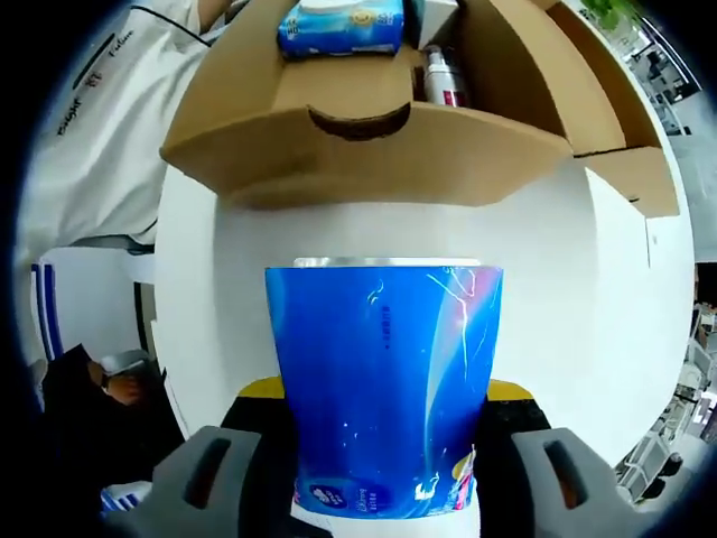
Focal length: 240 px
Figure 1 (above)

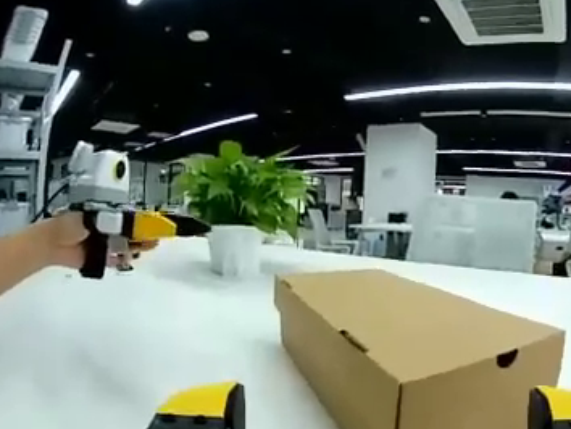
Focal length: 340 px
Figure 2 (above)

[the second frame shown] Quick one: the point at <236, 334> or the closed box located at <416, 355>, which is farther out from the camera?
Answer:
point at <236, 334>
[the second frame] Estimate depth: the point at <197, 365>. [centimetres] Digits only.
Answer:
36.0
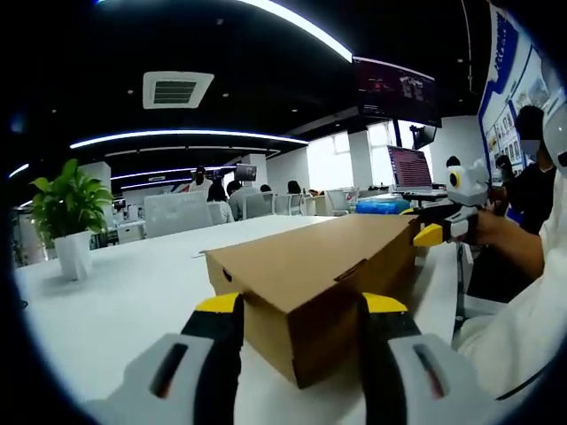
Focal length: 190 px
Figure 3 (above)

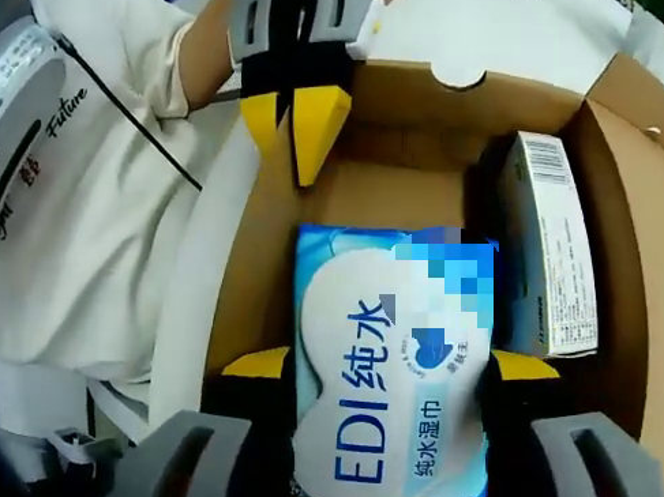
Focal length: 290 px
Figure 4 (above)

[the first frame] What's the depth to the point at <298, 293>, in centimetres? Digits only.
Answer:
7.6
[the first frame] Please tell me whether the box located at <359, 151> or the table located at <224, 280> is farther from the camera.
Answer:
table
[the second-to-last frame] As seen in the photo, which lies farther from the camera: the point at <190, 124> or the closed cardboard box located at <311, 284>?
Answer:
point at <190, 124>
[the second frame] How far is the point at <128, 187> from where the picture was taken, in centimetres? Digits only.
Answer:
42.1
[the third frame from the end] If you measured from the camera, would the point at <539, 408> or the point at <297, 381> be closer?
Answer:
point at <539, 408>
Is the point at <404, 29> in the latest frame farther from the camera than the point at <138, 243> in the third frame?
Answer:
no
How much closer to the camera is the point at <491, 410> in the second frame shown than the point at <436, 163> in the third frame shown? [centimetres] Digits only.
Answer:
317.1
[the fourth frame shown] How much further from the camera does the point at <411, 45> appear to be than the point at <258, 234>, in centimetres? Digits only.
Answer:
15.2
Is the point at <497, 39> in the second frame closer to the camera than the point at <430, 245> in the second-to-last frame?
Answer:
no
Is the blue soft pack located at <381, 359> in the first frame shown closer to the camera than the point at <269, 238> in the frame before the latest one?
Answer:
yes
